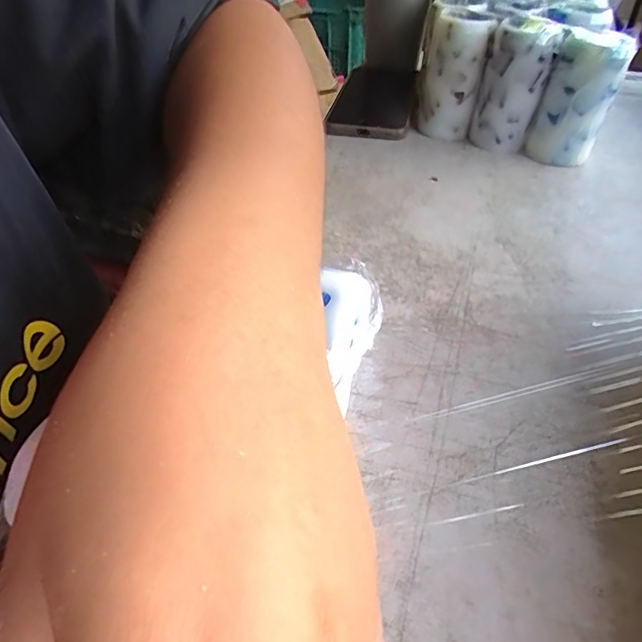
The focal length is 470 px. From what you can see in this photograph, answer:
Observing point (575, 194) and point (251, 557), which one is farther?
point (575, 194)

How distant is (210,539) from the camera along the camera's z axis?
75 mm

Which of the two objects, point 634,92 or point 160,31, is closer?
point 160,31

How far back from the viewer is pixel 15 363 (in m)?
0.19

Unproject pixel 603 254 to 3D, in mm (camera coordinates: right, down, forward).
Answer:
(191, -45, 318)

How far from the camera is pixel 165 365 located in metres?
0.09

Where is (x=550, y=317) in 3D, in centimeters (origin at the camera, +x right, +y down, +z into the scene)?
(13.1, -0.2, 26.8)

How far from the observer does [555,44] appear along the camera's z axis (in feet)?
1.19

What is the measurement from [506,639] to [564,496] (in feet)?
0.21

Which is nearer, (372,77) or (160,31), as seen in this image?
(160,31)

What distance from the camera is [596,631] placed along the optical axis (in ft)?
0.54

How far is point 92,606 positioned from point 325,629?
0.04 m

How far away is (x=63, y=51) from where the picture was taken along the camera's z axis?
0.18 m

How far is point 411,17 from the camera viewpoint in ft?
1.62

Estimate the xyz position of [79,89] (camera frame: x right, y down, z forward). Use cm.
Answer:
(-10.0, -9.6, 19.6)

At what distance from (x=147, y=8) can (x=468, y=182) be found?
0.26 metres

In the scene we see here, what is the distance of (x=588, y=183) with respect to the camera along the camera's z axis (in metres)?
0.39

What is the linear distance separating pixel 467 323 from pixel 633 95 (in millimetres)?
479

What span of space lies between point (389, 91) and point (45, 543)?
0.61m

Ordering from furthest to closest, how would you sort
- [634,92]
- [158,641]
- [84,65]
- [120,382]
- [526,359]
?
[634,92] > [526,359] > [84,65] > [120,382] > [158,641]

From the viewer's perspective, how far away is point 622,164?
406 millimetres

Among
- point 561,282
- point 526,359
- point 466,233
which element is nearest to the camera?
point 526,359

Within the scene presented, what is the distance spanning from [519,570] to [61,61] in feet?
0.86
